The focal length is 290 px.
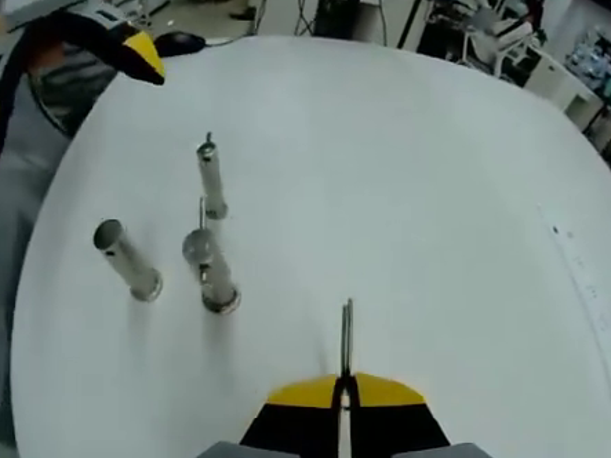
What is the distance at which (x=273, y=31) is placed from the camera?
69.65 inches

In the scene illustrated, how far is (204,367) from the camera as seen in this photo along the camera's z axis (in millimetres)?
158

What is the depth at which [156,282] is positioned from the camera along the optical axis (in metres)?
0.178

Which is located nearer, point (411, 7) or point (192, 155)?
point (192, 155)

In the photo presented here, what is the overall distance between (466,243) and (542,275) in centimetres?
10.4

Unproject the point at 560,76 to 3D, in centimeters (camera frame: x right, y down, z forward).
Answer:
(256.1, -168.5, 183.9)

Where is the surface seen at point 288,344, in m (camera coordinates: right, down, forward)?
(-0.012, 0.072, 0.174)

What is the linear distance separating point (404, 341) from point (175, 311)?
15.7 centimetres

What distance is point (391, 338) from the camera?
0.596 feet

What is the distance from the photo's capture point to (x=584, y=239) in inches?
10.82

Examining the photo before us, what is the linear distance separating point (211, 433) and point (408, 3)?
2.178 metres

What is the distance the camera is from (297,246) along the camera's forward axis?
0.216 meters

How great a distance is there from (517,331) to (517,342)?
0.41 inches

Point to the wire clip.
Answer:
[348, 331]

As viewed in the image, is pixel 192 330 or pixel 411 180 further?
pixel 411 180

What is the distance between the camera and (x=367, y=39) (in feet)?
5.622

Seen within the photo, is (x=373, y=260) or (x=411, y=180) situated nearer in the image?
(x=373, y=260)

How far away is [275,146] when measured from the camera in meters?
0.277
